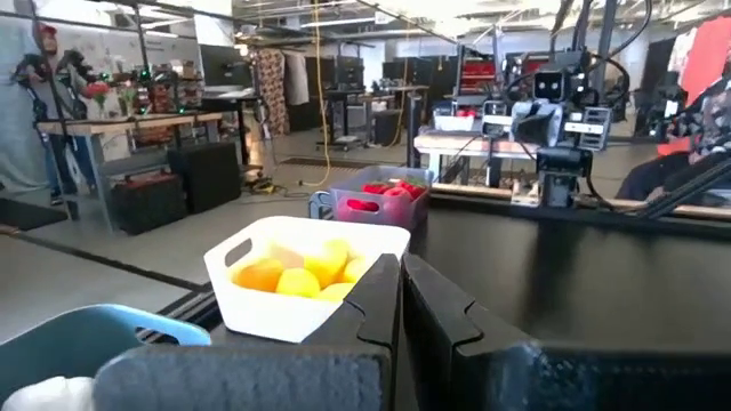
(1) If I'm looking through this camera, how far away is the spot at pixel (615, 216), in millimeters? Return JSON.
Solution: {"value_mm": 647}
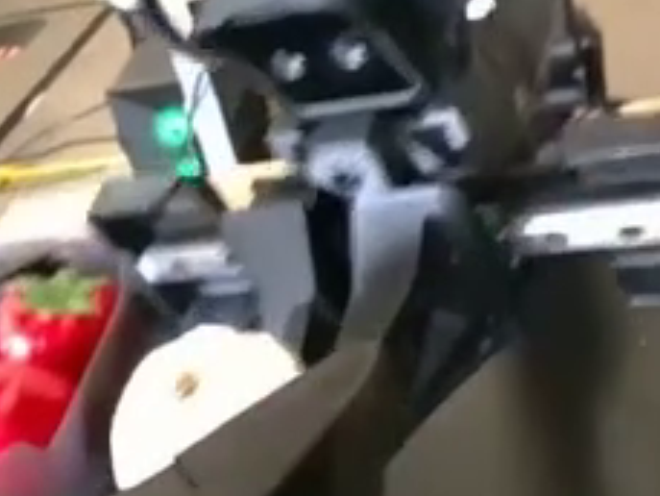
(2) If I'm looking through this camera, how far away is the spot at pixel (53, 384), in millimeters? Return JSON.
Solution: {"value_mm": 456}
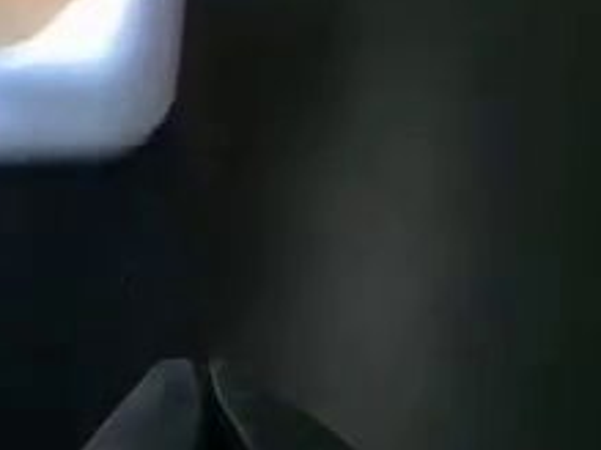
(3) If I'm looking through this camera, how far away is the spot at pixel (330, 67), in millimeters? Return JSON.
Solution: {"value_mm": 284}
